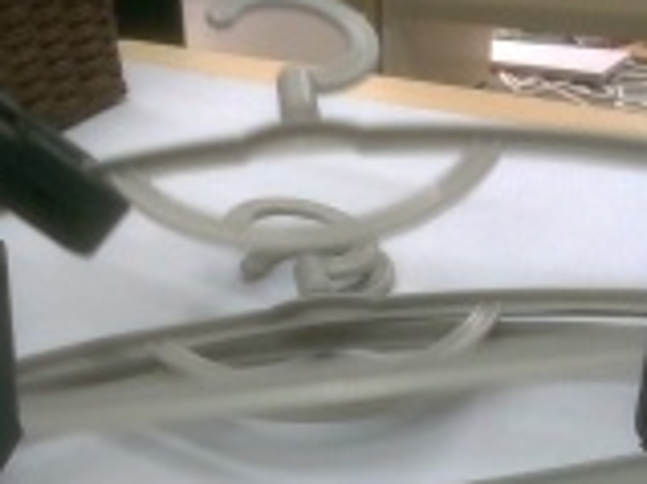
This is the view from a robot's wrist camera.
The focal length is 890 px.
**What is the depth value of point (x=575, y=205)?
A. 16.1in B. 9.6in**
A.

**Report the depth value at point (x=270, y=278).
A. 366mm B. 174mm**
A.

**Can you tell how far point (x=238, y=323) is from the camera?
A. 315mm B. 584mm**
A.

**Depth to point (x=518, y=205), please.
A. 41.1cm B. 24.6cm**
A.

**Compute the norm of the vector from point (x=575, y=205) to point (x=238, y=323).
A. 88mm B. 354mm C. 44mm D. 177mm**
D.

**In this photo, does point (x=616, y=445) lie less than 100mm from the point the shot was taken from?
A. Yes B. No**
B.

